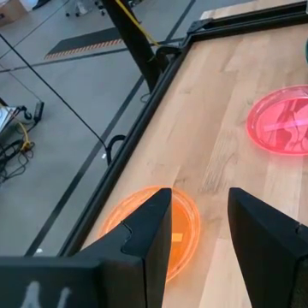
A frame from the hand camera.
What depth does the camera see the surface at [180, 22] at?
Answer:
3.168 m.
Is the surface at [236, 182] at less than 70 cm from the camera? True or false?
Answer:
True.
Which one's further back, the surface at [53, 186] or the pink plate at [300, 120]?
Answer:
The surface at [53, 186].
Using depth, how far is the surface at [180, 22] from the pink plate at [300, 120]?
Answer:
3.102 m.
